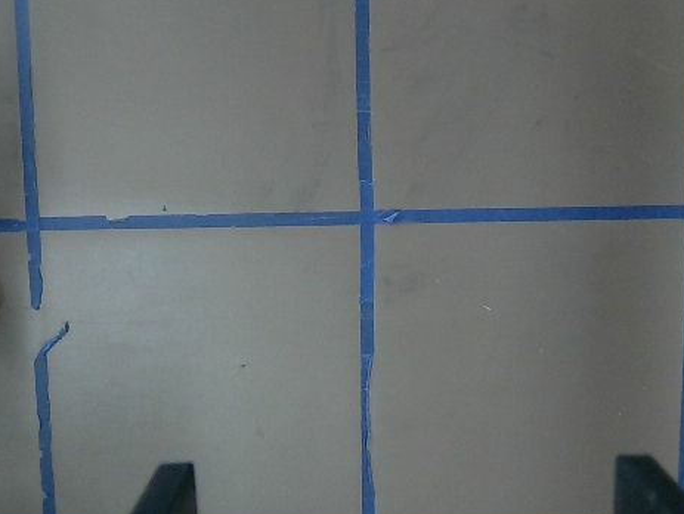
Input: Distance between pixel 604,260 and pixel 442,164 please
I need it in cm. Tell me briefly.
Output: Going straight from pixel 604,260 to pixel 442,164 covers 13.6 centimetres.
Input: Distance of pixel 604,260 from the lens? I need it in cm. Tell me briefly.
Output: Pixel 604,260 has a depth from the camera of 49.2 centimetres.
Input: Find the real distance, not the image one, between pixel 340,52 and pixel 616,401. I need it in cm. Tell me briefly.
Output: The Euclidean distance from pixel 340,52 to pixel 616,401 measures 32.3 centimetres.
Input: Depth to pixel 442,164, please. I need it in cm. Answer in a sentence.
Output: In this image, the depth of pixel 442,164 is roughly 48.6 centimetres.
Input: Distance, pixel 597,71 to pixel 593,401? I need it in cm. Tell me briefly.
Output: The distance separating pixel 597,71 and pixel 593,401 is roughly 23.8 centimetres.
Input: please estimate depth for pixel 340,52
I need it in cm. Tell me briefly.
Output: Judging by eye, pixel 340,52 is 47.7 centimetres from the camera.
